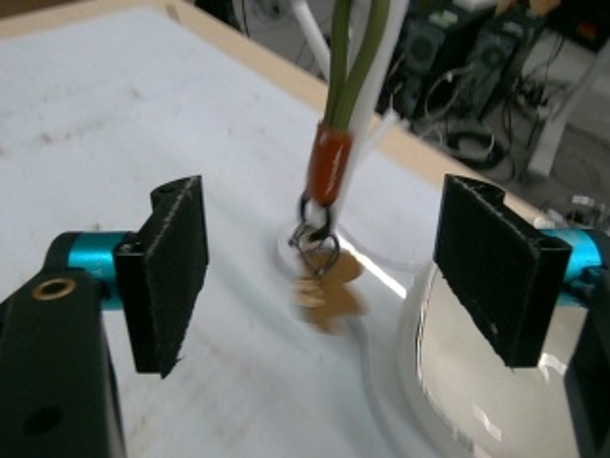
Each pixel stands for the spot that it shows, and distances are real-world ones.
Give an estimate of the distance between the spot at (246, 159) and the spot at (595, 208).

Estimated: 123.9 cm.

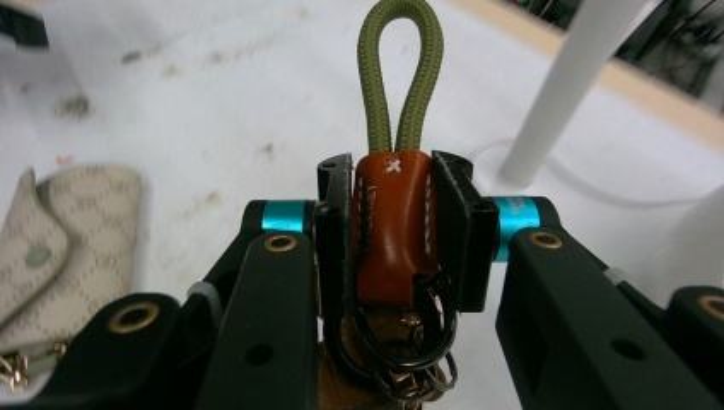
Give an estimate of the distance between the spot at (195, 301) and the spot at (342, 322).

Estimated: 4.3 cm.

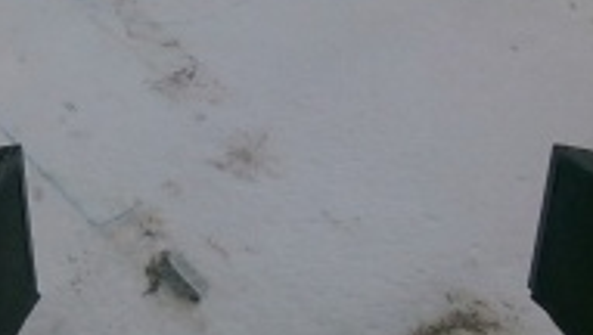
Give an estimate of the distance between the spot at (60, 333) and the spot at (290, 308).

Estimated: 5.2 cm.

